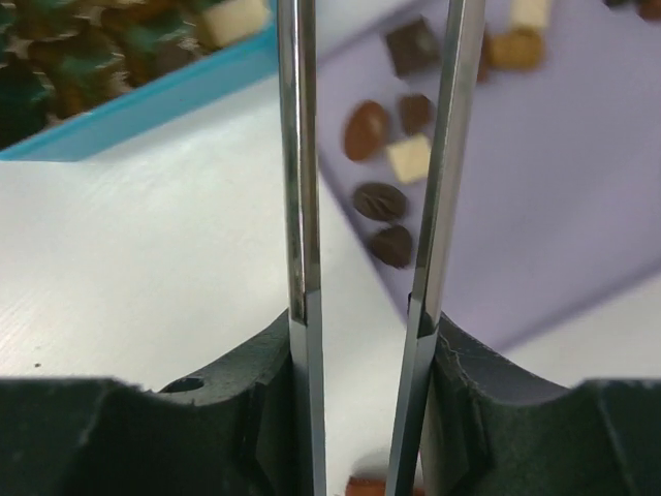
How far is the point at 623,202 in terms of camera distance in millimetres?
266

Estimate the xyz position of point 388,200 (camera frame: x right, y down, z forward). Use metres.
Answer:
(0.036, -0.028, 0.268)

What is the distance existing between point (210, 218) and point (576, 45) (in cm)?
25.0

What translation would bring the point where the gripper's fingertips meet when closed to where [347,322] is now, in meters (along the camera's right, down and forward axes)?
(0.001, 0.033, 0.153)

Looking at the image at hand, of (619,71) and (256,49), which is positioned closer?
(256,49)

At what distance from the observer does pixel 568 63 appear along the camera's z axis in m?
0.26

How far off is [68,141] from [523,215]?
26.8 cm

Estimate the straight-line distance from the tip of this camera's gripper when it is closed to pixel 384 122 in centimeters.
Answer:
14.4

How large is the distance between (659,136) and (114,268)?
1.185ft

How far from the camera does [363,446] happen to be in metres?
0.32

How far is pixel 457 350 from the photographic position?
0.09 meters

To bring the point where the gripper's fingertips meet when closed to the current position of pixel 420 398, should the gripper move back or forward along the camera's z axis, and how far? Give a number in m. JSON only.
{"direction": "back", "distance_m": 0.055}

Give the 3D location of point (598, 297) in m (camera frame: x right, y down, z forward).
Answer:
(0.175, 0.032, 0.276)

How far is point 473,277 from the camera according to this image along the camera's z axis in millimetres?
284

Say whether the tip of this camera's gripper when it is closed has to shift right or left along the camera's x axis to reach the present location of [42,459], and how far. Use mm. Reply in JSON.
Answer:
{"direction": "left", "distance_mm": 31}

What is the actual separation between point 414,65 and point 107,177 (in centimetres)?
20.6

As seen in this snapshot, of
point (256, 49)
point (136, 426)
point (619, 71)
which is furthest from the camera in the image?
point (619, 71)

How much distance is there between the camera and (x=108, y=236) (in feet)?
1.01

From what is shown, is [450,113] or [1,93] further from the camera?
[1,93]

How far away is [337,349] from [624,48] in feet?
0.85

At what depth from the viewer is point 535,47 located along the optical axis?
24.3cm

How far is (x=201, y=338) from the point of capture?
31.5 centimetres

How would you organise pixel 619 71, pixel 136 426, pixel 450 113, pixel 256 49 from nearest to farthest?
pixel 136 426 → pixel 450 113 → pixel 256 49 → pixel 619 71

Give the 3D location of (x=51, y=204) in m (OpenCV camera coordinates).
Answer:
(-0.183, -0.029, 0.309)

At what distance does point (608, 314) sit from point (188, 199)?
0.943 ft

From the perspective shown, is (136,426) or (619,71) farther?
(619,71)

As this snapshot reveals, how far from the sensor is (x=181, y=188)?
297 millimetres
